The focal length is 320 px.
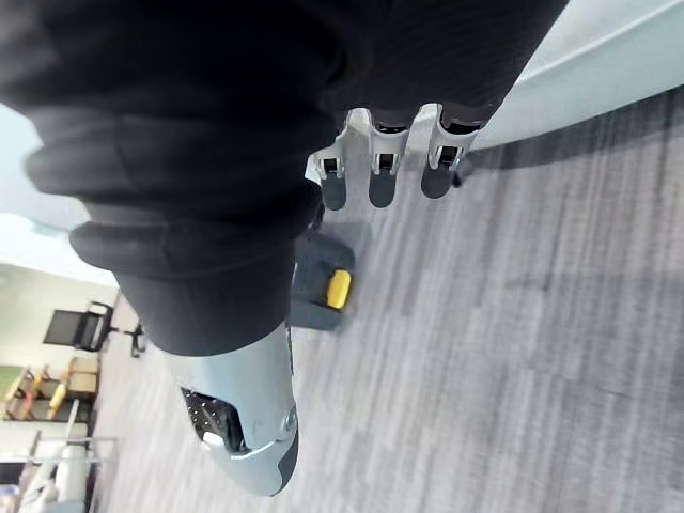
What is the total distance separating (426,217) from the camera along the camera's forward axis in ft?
3.102

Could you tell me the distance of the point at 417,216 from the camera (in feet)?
3.212

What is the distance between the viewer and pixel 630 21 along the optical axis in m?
0.295

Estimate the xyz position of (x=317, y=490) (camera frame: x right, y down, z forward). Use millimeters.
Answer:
(-47, 666, 972)

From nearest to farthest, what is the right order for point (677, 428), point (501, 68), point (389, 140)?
point (501, 68), point (389, 140), point (677, 428)

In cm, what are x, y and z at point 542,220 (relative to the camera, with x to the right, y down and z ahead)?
(44.9, -10.4, 69.5)

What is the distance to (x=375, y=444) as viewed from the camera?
856 mm

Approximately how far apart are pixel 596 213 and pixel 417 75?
73.9 centimetres

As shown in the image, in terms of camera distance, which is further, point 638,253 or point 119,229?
point 638,253

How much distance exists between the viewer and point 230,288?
6.2 centimetres

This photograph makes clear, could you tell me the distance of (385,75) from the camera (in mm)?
69

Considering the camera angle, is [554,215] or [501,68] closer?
[501,68]

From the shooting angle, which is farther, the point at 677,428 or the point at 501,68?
the point at 677,428

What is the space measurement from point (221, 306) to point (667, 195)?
77.8 cm

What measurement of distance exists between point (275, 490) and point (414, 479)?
800mm

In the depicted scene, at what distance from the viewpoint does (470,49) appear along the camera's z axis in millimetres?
66

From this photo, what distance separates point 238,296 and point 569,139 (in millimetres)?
869

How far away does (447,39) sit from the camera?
0.062 m

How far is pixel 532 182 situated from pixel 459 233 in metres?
0.196

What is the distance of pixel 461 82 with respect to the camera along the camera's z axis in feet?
0.250

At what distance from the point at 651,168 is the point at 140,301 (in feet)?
2.661

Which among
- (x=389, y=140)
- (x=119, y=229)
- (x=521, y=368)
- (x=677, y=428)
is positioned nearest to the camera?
(x=119, y=229)

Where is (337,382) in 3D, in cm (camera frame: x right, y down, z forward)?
(1.2, 36.7, 104.6)
